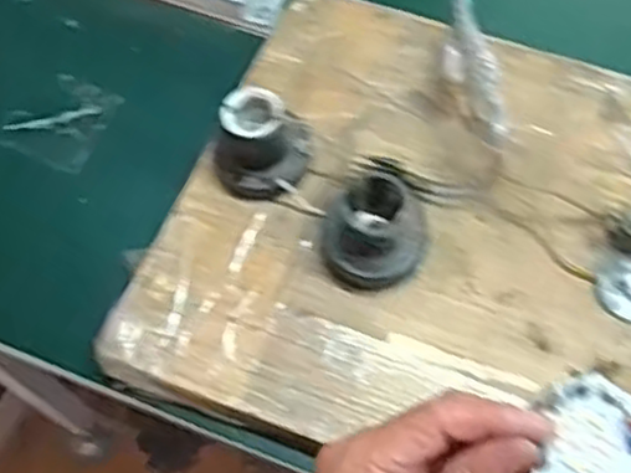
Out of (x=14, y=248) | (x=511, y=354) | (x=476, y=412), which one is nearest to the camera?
(x=476, y=412)

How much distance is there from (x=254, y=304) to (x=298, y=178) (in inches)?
3.12

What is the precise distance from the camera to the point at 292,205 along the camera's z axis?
1.627ft

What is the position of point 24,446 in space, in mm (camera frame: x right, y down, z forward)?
(-388, 278, 1193)

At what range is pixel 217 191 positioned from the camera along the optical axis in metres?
0.504

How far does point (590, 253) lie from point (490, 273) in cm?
5.7

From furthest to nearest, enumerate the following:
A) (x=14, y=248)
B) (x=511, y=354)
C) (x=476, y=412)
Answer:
1. (x=14, y=248)
2. (x=511, y=354)
3. (x=476, y=412)

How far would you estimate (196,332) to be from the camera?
474mm

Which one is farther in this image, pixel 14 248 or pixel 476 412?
pixel 14 248

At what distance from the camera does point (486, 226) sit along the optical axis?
1.583ft

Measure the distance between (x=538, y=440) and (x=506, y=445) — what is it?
1.3cm

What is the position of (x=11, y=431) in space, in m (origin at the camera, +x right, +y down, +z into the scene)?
(-0.394, 0.252, 1.162)

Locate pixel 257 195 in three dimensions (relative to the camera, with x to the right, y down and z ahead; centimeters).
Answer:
(-3.3, -2.4, 50.2)

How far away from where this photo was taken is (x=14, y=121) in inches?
21.65

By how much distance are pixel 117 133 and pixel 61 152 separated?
3.6 centimetres

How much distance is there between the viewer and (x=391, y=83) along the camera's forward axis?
53.0cm

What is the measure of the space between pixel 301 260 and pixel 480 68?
15.6 cm

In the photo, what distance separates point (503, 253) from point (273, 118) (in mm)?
149

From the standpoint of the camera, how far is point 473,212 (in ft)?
1.592

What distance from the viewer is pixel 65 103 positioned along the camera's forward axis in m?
0.557

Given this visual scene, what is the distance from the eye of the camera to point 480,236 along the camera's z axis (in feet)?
1.580

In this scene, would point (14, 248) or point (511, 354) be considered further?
point (14, 248)
